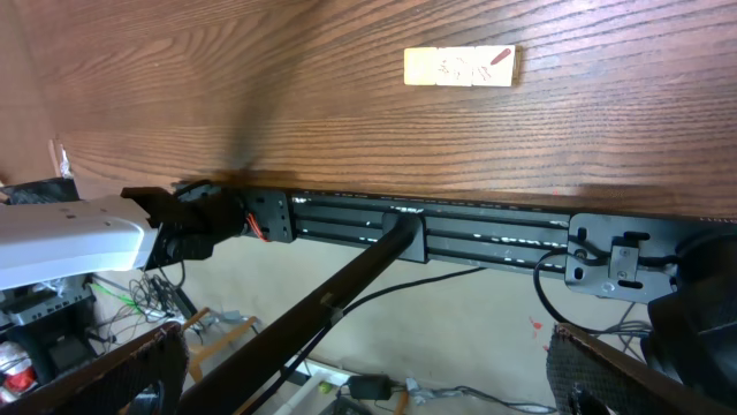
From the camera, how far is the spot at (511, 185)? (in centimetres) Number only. 33.7
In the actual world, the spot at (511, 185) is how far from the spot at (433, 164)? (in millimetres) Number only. 76
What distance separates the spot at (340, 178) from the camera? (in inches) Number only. 17.1
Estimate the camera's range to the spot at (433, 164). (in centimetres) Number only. 37.0
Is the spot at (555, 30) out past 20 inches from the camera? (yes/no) no
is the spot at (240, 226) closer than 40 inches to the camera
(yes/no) yes
